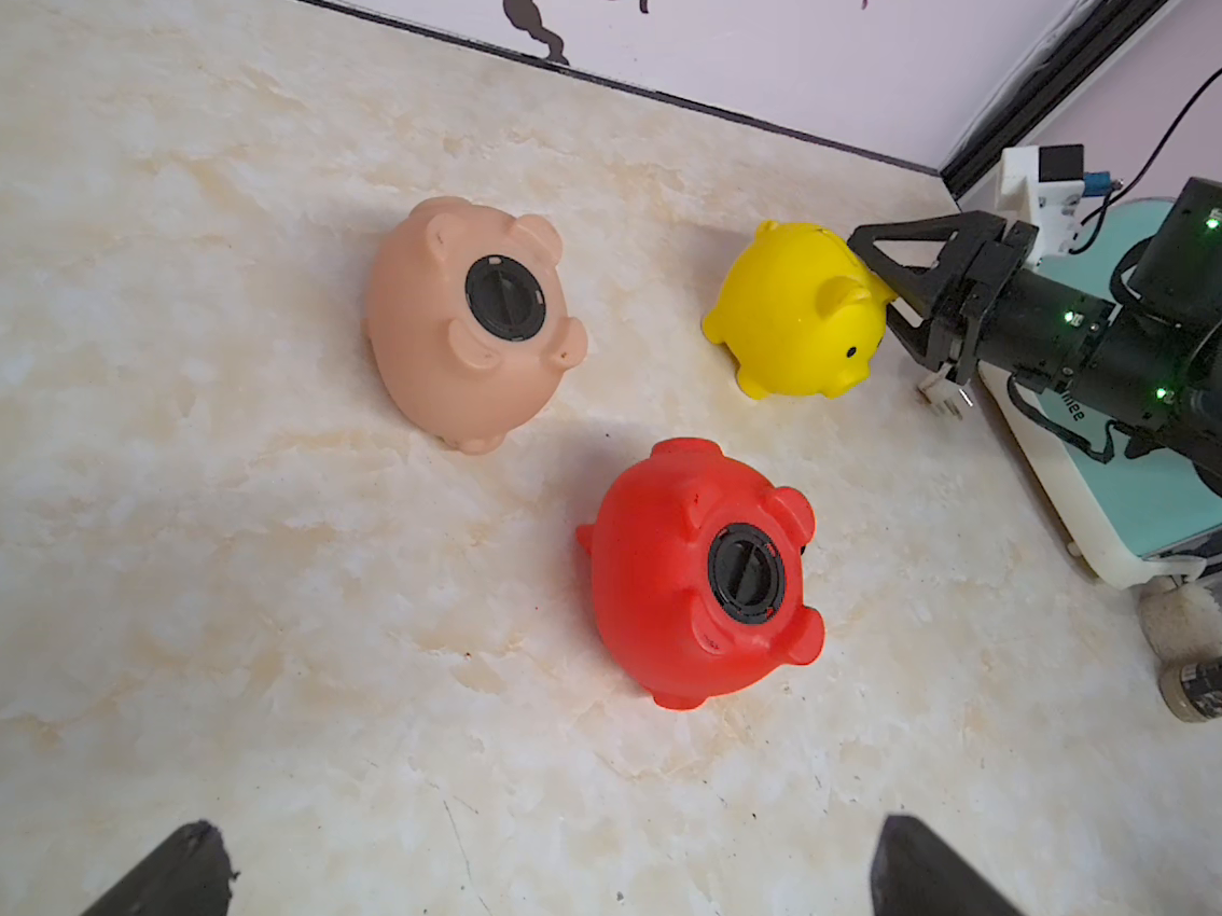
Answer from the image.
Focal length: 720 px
In the real world, how wide is the yellow piggy bank at column 796, row 317 in metres?
0.106 meters.

Not the length, the width: how wide is the red piggy bank at column 696, row 542 in metres?
0.114 meters.

With the gripper opened to 0.06 meters, will the peach-pink piggy bank at column 473, row 331 fit between the fingers?
Nope.

What's the z-distance of the peach-pink piggy bank at column 473, row 331 from the camera in metres?
0.335 meters.

